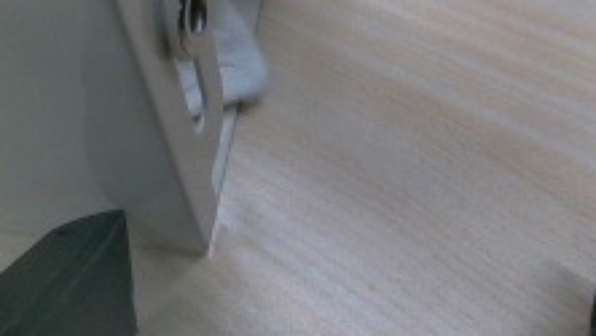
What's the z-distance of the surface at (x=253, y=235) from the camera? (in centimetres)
11.3
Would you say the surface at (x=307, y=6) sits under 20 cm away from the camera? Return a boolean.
True
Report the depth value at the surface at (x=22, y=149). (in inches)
3.3
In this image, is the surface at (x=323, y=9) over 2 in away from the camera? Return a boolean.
True
